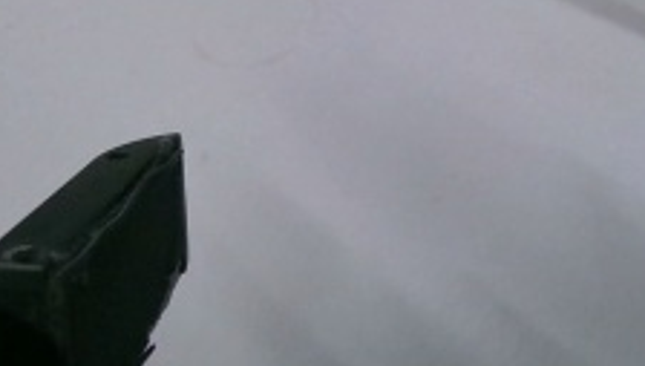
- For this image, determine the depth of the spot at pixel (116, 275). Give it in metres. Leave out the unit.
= 0.075
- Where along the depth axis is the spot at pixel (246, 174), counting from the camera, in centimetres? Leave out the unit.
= 16.0
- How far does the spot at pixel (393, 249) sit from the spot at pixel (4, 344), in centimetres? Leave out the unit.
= 9.0
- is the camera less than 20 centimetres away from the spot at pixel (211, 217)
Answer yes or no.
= yes
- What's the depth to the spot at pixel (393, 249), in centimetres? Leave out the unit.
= 14.2
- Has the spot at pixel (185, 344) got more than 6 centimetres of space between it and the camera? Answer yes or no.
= yes
